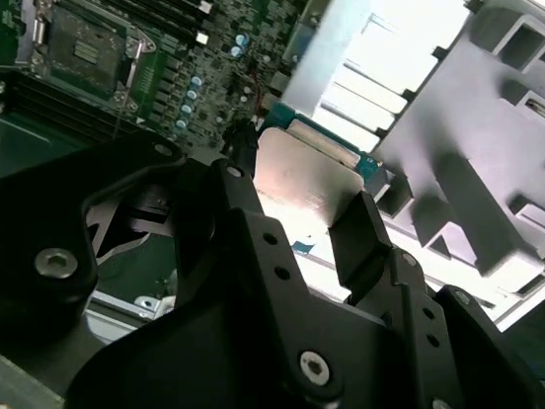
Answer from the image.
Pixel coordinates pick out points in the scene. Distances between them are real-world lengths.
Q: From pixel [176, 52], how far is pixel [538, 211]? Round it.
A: That's roughly 35 cm.
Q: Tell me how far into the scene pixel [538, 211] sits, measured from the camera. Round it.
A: Pixel [538, 211] sits about 36 cm away.
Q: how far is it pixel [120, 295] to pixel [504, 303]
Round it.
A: About 42 cm apart.
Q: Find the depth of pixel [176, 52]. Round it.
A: That's 31 cm.
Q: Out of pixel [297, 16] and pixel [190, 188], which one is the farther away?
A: That's pixel [297, 16].
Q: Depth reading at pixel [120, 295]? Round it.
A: 26 cm or so.
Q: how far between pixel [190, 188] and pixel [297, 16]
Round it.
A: Looks like 22 cm.
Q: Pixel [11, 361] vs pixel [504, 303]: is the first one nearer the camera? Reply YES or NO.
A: YES
